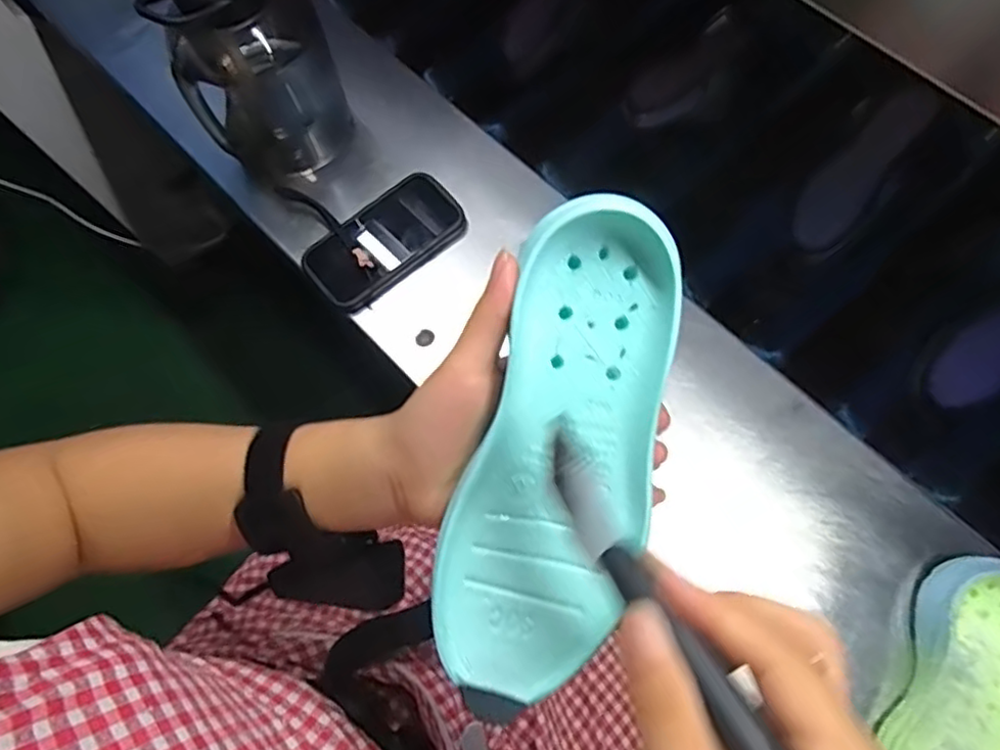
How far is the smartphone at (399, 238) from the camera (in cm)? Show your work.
Edge pixels: (320, 290), (451, 195)
Actual size across the view ≈ 15.8 cm
Size in pixels = √((451 − 320)² + (290 − 195)²) = 162 px
Focal length ≈ 660 px
Distance = focal length × actual size ÷ size in pixels = 660 × 15.8 ÷ 162 = 64.4 cm
